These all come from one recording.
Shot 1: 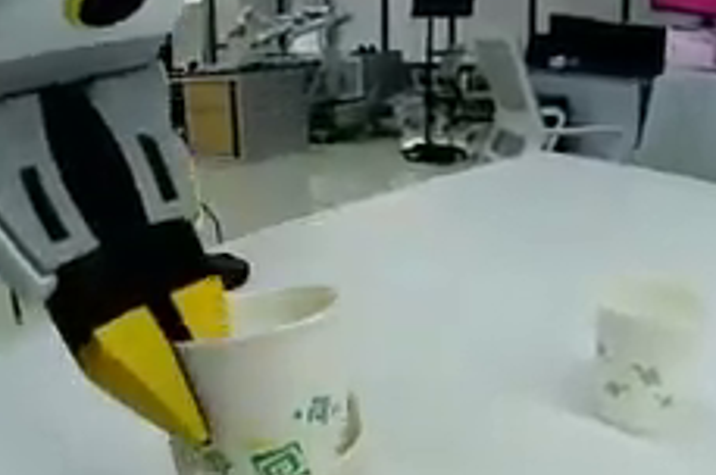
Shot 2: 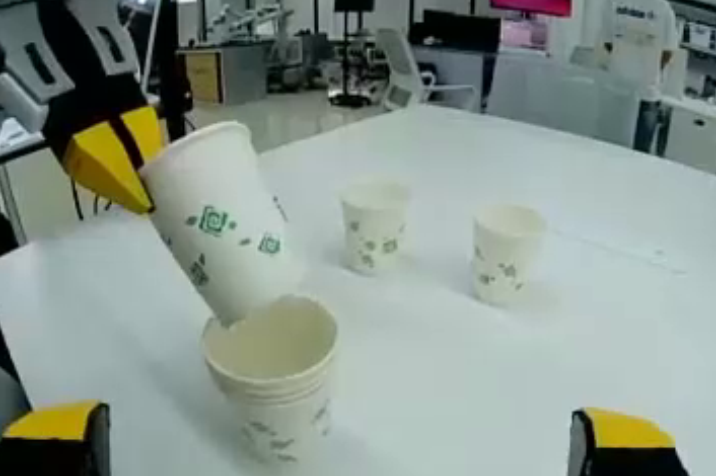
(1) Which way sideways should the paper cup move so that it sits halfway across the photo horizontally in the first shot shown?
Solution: Left.
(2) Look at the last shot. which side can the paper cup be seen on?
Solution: Left.
